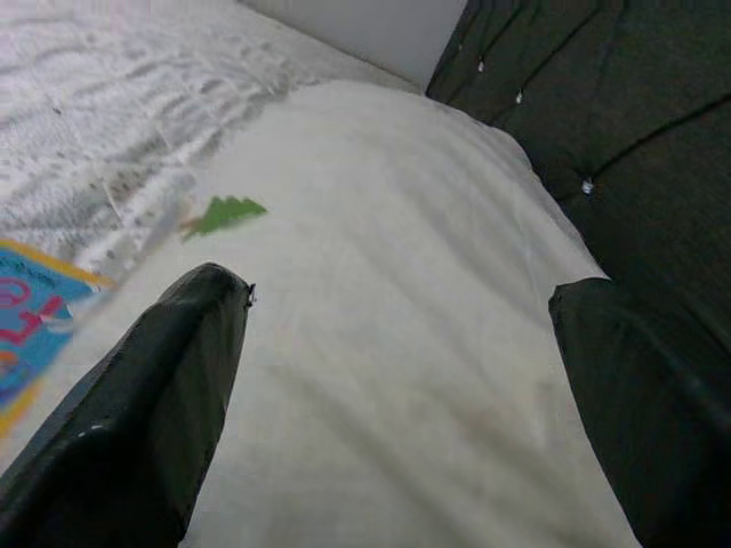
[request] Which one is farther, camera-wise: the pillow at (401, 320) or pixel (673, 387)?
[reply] The pillow at (401, 320) is more distant.
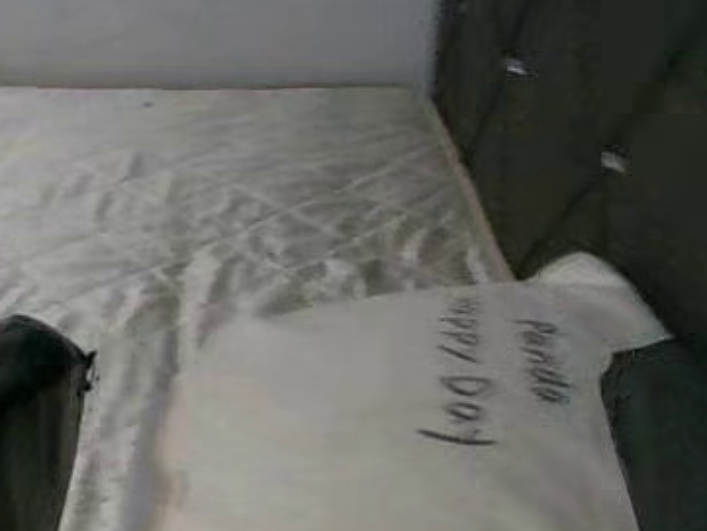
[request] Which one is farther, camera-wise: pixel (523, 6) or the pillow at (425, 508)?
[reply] Pixel (523, 6) is more distant.
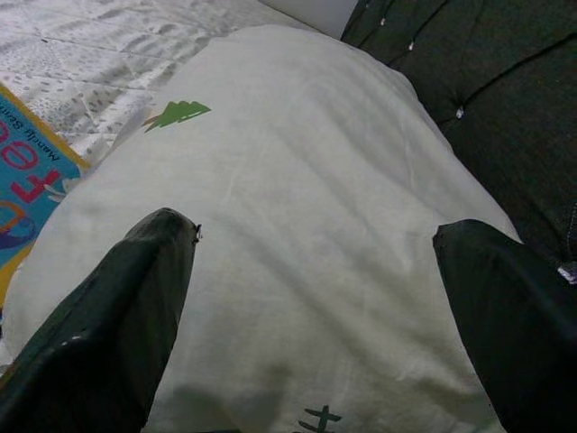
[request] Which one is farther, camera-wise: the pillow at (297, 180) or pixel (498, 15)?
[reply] Pixel (498, 15) is more distant.
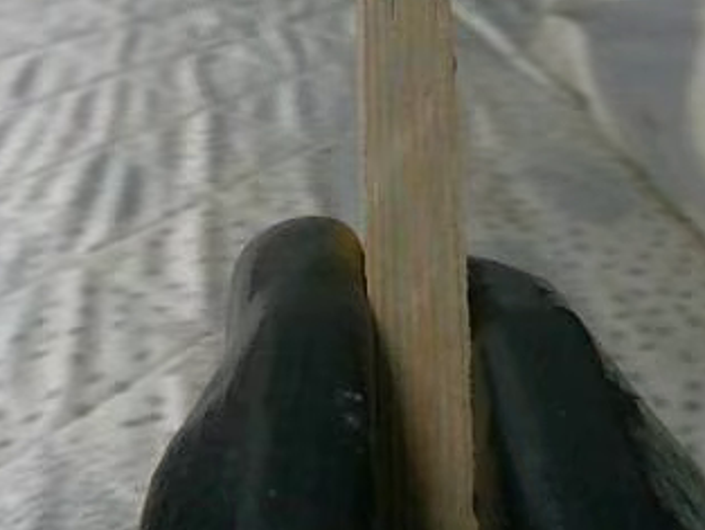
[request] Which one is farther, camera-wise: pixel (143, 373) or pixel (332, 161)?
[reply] Pixel (332, 161) is more distant.
